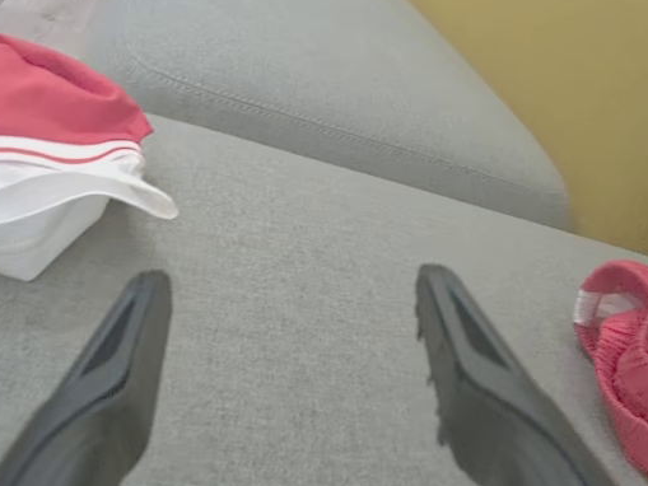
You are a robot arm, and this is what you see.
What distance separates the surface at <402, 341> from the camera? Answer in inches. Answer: 11.2 inches
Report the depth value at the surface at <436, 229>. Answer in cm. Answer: 40.4 centimeters
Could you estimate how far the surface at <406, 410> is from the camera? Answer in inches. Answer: 9.9 inches
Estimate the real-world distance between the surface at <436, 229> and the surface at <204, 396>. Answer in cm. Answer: 22.6 centimeters
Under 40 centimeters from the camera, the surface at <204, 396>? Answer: yes
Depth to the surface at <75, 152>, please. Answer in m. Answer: 0.268 meters
